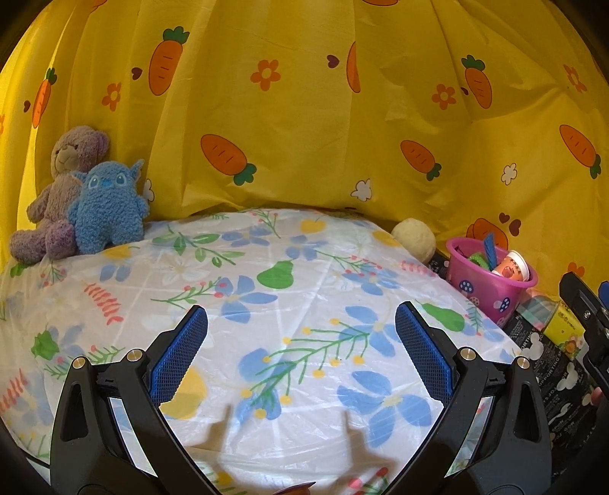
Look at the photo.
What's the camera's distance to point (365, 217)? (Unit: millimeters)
Roughly 664 mm.
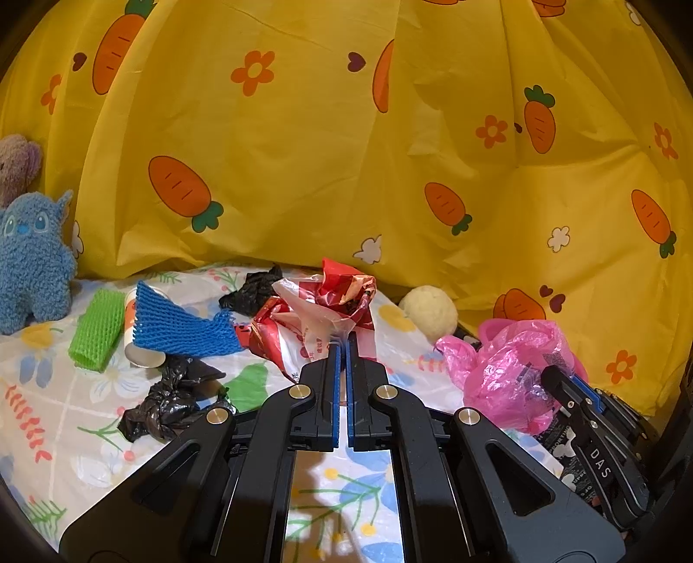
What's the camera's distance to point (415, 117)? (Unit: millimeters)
Roughly 469 mm.
